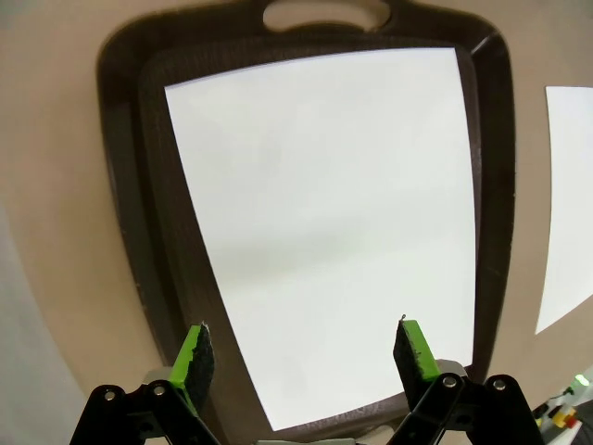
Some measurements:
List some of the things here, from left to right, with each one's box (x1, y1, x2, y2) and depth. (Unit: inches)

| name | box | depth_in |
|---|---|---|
| dark brown tray | [97, 0, 515, 445] | 8.7 |
| white paper sheet | [166, 48, 475, 430] | 8.9 |
| white paper sheet | [536, 87, 593, 333] | 12.6 |

